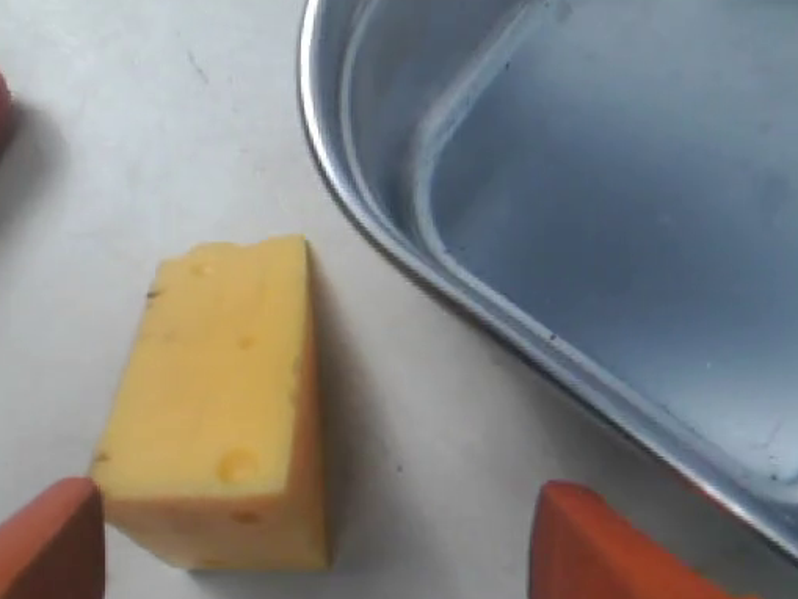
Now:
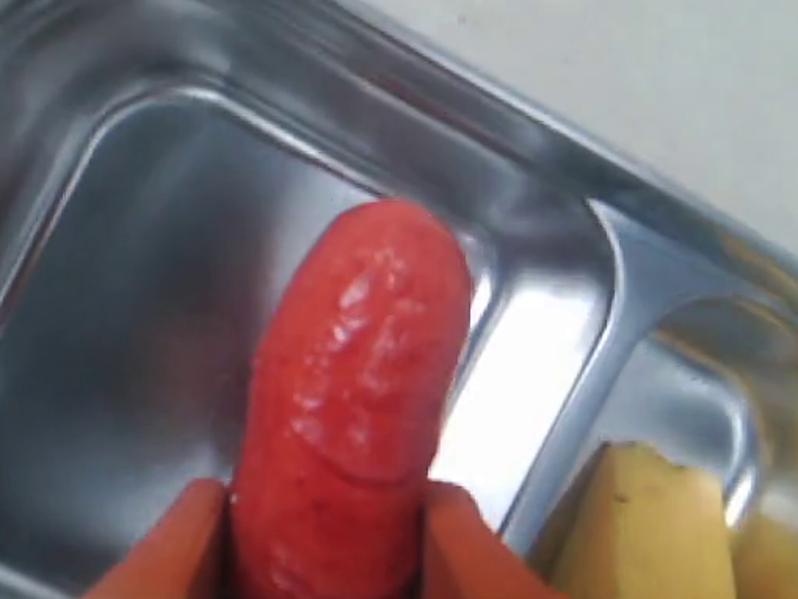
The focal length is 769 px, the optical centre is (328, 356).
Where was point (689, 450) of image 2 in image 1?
out of view
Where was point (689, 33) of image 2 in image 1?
out of view
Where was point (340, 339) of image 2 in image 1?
moved
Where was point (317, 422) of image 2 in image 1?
moved
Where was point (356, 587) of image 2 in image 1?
on the gripper
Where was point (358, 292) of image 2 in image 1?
moved
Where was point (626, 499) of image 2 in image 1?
out of view
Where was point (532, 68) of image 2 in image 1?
out of view
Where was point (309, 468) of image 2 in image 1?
moved
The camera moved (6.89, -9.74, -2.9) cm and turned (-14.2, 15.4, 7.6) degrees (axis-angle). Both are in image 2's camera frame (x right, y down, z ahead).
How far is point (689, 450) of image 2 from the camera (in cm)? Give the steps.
Same point in image 1: out of view, so can't triangulate
Estimated depth ≈ 20.8 cm
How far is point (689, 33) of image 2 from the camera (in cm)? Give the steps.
Same point in image 1: out of view, so can't triangulate
Estimated depth ≈ 19.4 cm
